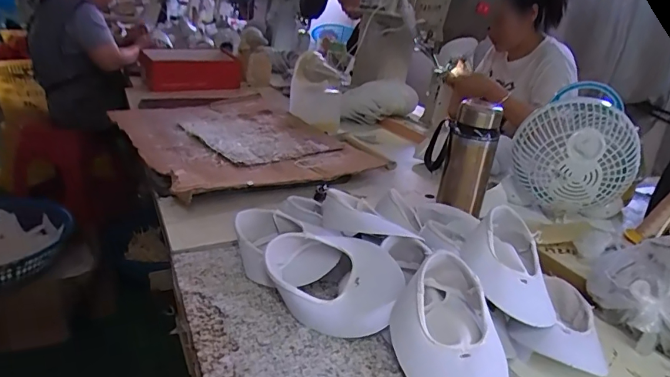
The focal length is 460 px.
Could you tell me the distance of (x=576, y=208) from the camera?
0.829 metres

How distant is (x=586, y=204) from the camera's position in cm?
81.2

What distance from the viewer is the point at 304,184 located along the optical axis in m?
0.876

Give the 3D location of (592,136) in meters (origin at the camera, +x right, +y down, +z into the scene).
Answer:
(0.426, -0.086, 0.761)

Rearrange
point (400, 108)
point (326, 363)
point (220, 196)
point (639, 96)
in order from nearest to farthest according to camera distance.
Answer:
1. point (326, 363)
2. point (220, 196)
3. point (400, 108)
4. point (639, 96)

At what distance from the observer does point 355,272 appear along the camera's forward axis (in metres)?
0.526

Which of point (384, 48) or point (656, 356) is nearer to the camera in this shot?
point (656, 356)

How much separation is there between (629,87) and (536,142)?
161.4 centimetres

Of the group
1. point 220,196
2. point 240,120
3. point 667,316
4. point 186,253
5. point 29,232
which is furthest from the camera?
point 29,232

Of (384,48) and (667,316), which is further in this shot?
(384,48)

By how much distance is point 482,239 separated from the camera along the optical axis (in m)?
0.566

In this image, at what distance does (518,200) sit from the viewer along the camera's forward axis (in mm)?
916

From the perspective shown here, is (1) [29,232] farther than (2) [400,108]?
Yes

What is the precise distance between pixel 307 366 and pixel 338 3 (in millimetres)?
2325

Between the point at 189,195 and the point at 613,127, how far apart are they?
2.384ft

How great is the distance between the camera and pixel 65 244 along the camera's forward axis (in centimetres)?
163.9

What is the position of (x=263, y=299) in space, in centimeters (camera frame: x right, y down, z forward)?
(-8.8, 13.5, 55.8)

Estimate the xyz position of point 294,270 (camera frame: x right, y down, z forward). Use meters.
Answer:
(-0.049, 0.100, 0.557)

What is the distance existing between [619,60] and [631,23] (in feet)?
0.549

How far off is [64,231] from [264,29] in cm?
153.7

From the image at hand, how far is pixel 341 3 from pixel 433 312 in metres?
2.202

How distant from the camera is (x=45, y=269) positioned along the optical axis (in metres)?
1.546

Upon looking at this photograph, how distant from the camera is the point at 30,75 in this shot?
206.3 centimetres
